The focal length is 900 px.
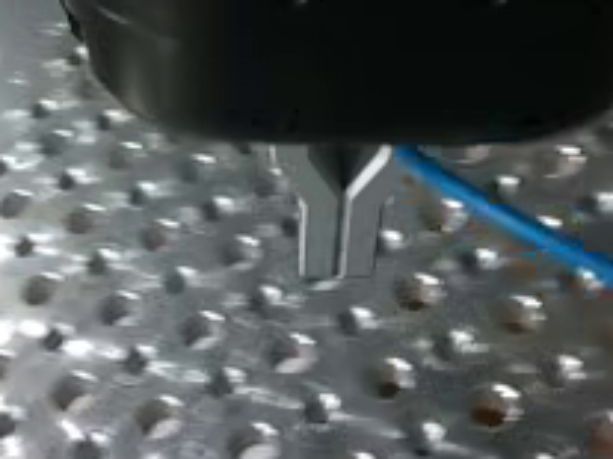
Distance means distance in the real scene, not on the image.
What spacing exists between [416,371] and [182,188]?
72 mm

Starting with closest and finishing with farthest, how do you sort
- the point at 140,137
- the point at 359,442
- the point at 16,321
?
the point at 359,442, the point at 16,321, the point at 140,137

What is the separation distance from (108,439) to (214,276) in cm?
4.1

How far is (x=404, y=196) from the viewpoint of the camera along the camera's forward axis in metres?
0.201

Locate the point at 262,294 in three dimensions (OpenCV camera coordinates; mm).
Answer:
(-9, 14, 191)

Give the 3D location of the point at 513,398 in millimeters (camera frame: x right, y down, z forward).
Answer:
(38, 31, 169)

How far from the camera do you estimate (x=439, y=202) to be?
0.649 ft

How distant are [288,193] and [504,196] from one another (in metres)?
0.048

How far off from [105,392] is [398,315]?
0.202 feet

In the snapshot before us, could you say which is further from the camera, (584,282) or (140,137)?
(140,137)

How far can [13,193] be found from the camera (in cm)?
21.8

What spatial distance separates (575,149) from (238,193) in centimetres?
7.6

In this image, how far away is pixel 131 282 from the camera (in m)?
0.197

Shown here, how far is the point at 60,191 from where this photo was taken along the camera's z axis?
0.216m

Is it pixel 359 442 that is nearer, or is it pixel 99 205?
pixel 359 442

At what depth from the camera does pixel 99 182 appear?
0.708 feet

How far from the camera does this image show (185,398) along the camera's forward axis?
0.587ft

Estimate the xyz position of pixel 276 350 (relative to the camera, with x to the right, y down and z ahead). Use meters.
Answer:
(-0.006, 0.025, 0.182)

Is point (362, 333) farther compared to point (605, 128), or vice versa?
point (605, 128)

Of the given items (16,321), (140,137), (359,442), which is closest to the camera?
(359,442)

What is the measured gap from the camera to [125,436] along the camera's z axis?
17.6 centimetres

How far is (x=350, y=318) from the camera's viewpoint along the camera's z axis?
0.603ft

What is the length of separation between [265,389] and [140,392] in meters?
0.026
